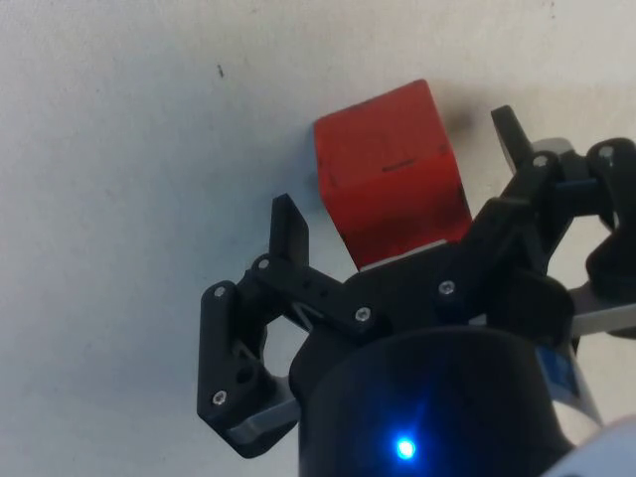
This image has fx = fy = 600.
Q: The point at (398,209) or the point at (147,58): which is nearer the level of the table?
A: point at (147,58)
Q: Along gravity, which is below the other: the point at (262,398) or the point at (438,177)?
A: point at (438,177)
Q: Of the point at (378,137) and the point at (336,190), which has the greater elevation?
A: point at (336,190)
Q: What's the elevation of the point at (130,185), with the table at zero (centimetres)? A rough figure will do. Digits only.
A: 0
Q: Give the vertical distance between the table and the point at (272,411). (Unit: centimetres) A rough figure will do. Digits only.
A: 14
